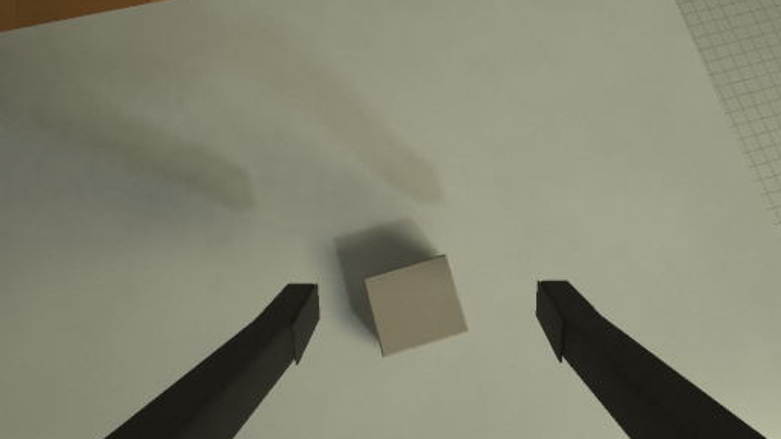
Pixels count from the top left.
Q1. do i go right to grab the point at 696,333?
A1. Yes

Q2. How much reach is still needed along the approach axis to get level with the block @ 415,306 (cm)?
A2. 2.6 cm along the approach axis.

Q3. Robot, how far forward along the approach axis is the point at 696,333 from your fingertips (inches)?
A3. 1.7 in along the approach axis.

